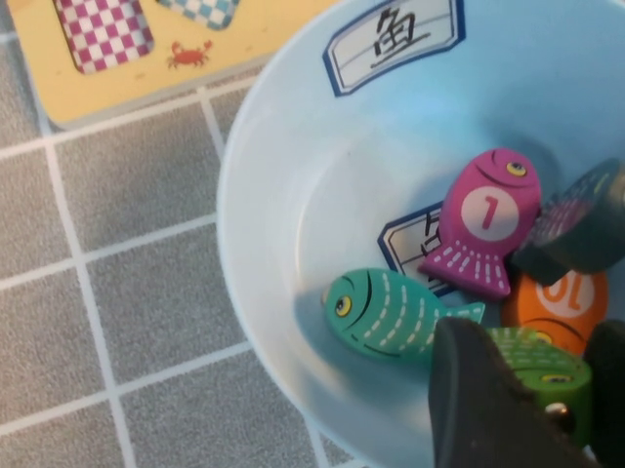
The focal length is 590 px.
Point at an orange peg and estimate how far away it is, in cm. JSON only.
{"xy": [557, 303], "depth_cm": 15.0}
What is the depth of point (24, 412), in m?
0.156
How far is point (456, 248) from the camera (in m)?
0.154
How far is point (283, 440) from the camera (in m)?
0.155
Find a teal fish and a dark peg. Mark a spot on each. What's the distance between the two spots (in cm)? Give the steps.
Teal fish: pixel (391, 312), depth ≈ 14.7 cm
Dark peg: pixel (581, 229), depth ≈ 12.3 cm
Offset across the image ≈ 4.1 cm
Depth offset = 14.7 − 12.3 = 2.4 cm
Straight-line distance = √(offset across the image² + depth offset²) = √(4.1² + 2.4²) = 4.8 cm
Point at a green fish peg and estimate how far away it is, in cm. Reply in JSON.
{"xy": [542, 366], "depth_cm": 11.3}
